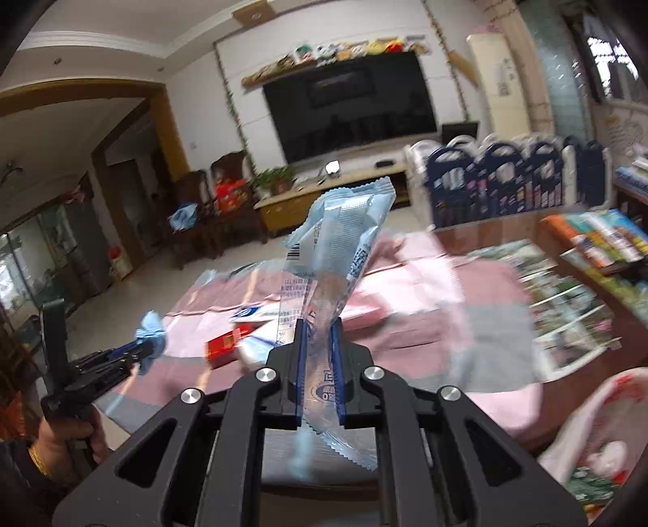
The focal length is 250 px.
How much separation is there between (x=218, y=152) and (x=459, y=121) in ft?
8.996

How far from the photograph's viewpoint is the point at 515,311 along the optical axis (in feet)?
0.898

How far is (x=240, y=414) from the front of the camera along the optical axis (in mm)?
60

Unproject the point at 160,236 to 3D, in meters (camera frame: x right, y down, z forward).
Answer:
(-3.155, -0.514, 4.157)

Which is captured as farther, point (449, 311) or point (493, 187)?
point (493, 187)

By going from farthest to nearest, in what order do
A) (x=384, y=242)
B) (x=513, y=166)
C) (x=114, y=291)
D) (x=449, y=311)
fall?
1. (x=114, y=291)
2. (x=513, y=166)
3. (x=384, y=242)
4. (x=449, y=311)

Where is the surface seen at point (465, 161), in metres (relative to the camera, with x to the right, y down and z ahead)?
(0.829, -0.582, 1.166)

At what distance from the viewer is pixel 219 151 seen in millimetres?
2559

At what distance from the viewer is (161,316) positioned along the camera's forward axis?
1786 millimetres

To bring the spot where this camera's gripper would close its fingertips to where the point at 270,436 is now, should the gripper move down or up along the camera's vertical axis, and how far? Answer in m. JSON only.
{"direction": "down", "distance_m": 0.161}

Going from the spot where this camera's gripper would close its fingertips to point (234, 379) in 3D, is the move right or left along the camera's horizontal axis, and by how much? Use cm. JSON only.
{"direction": "left", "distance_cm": 13.0}

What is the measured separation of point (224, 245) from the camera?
2.665 meters

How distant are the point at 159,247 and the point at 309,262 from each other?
5.006 metres

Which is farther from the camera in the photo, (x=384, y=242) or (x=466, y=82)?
(x=466, y=82)

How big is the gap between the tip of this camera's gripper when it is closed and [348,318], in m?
0.213

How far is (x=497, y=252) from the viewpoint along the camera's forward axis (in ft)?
1.371

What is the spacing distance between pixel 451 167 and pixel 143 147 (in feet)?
16.760

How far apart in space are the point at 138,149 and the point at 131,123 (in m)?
1.136

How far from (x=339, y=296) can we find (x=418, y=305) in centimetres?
28.0

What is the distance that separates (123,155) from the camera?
10.697 feet

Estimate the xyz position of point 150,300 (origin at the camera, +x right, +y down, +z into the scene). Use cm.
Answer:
(-179.9, 39.0, 216.4)

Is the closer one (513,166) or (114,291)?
(513,166)

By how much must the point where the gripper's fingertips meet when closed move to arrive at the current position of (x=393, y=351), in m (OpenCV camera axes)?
(0.091, 0.075, 0.164)

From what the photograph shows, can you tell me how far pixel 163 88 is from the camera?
2142 mm

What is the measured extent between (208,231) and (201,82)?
1853 millimetres

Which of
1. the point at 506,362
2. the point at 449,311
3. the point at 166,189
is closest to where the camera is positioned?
the point at 506,362

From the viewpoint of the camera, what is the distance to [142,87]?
183.9 cm
